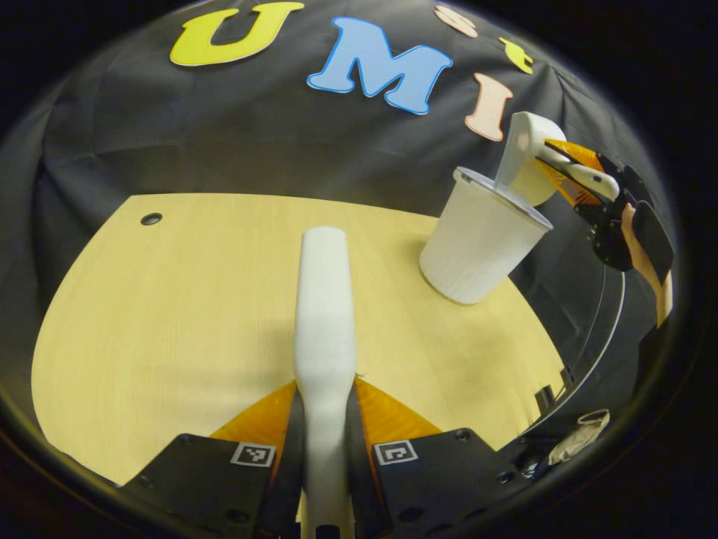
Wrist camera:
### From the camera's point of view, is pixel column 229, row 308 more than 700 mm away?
Nope.

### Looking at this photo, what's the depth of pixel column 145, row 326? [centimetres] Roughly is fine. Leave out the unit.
23

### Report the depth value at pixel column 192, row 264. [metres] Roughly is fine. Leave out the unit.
0.35

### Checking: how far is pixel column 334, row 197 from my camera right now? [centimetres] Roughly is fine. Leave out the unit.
72

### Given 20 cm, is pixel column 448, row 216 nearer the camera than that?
Nope.

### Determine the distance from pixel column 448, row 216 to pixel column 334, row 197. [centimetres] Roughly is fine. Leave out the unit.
40

